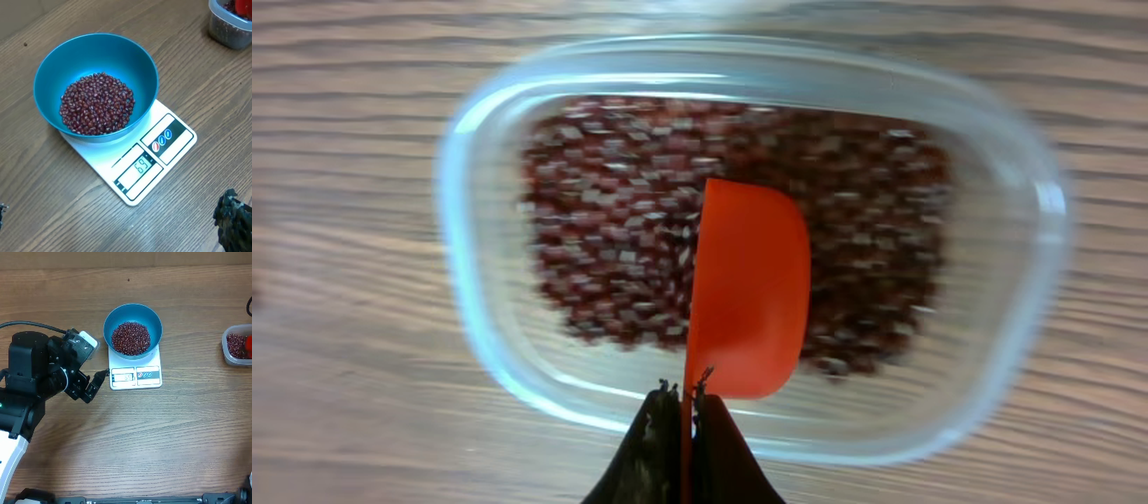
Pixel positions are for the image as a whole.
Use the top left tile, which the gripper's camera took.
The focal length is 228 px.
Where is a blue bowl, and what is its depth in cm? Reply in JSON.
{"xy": [48, 77], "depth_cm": 33.3}
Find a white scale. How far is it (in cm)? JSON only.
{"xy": [181, 136], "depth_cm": 35.0}
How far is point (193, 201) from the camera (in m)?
0.325
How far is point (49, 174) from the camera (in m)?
0.354
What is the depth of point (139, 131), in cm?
35.2
